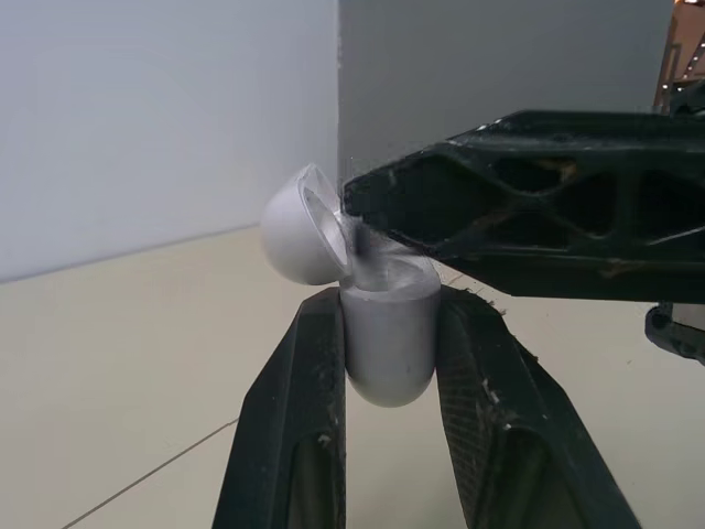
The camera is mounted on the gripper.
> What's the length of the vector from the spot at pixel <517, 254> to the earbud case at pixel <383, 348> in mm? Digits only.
29
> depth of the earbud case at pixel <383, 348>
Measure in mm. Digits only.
81
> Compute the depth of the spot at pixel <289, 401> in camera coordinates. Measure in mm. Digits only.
63
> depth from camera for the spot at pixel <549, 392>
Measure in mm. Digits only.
64
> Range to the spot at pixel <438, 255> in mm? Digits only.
81
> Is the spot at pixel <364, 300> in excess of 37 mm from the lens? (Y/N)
Y
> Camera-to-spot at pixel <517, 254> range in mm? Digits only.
72
